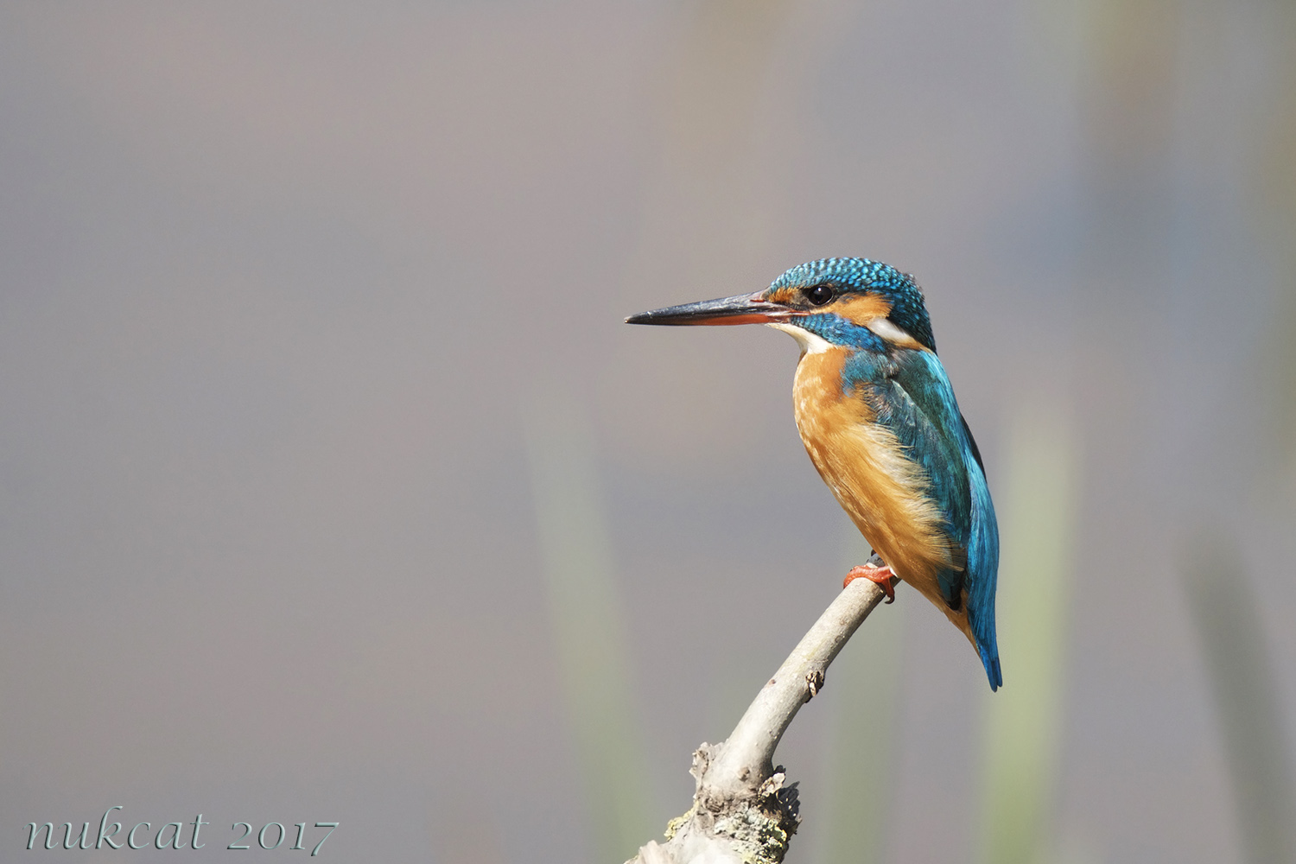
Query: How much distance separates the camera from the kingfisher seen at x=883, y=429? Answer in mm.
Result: about 383 mm
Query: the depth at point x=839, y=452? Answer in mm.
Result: about 387 mm
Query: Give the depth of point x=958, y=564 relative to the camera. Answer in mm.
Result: about 385 mm
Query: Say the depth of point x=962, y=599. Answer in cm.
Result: about 39.3 cm
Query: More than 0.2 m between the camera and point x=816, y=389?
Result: yep
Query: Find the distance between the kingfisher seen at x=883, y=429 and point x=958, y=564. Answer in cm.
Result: about 4.1 cm
